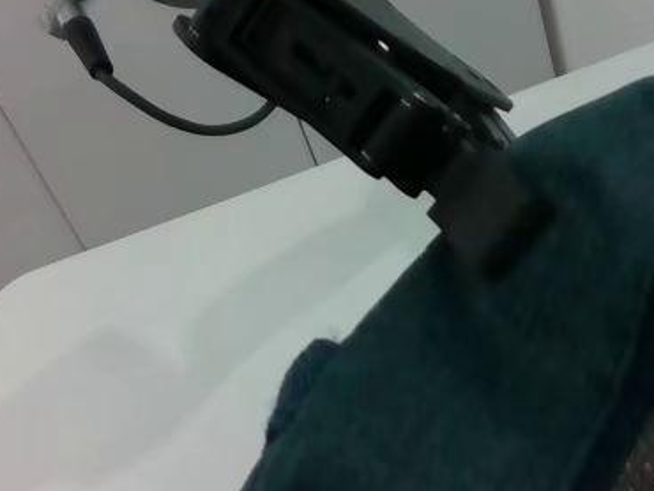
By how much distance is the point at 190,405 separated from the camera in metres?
0.55

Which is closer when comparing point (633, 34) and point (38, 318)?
point (38, 318)

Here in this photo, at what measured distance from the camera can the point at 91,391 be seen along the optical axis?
1.925 ft

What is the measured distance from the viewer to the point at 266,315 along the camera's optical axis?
0.59 m

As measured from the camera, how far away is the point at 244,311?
604mm

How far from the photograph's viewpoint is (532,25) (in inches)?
56.54

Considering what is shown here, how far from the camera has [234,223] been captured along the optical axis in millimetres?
686

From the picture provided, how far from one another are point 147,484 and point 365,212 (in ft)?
0.72

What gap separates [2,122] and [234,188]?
32.1cm

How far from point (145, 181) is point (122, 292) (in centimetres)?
91.7

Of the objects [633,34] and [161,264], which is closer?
[161,264]

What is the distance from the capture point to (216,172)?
1554mm

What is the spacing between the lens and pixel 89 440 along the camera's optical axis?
0.55 metres

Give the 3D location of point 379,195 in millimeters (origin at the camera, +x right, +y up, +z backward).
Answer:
(32, 31, -659)

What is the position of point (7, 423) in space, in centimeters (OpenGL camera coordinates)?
(-16.9, -9.5, -58.6)

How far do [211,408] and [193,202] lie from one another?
3.464 feet

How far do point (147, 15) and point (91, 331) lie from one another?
86.6 cm

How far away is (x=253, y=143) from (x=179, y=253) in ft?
2.84

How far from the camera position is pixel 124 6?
1.41 m

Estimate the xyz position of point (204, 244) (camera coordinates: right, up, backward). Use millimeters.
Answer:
(-76, 0, -676)
